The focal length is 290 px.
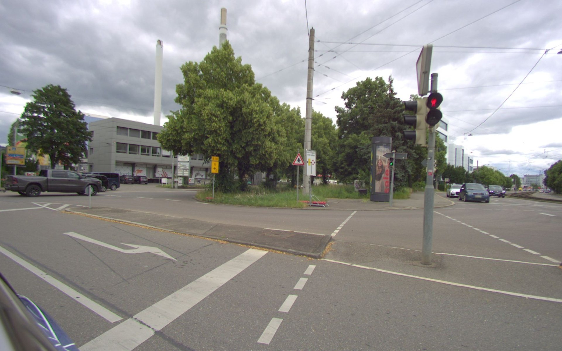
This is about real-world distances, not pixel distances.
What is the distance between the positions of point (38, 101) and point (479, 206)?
43.9 metres

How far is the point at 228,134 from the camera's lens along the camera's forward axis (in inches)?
948

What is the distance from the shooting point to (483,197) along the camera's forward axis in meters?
22.7

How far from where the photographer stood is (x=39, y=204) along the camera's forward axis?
16.4 m

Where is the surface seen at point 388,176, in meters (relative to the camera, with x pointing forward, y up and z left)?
(21.92, -0.17, -8.42)

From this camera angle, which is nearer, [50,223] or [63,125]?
[50,223]

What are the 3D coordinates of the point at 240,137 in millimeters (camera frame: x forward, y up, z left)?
(24680, 3083, 3043)

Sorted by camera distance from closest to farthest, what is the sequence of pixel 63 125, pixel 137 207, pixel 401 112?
pixel 137 207
pixel 401 112
pixel 63 125

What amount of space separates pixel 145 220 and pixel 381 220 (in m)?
9.14

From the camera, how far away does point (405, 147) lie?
2759 centimetres

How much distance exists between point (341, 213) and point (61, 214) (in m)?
13.2

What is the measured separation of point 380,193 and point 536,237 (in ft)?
45.1

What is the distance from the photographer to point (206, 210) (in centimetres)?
1623

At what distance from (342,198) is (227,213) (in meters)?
16.2

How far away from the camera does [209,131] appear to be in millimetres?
22885

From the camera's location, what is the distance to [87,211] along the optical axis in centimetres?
1338

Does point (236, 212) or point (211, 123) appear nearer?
point (236, 212)

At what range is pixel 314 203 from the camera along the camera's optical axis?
18.3 m

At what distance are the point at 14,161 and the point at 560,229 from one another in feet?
135

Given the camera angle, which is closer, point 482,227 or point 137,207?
point 482,227

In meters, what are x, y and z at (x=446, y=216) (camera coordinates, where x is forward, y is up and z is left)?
(13.58, -1.89, -7.91)

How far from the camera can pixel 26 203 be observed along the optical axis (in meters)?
17.1

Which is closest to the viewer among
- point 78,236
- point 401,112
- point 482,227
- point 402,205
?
point 78,236
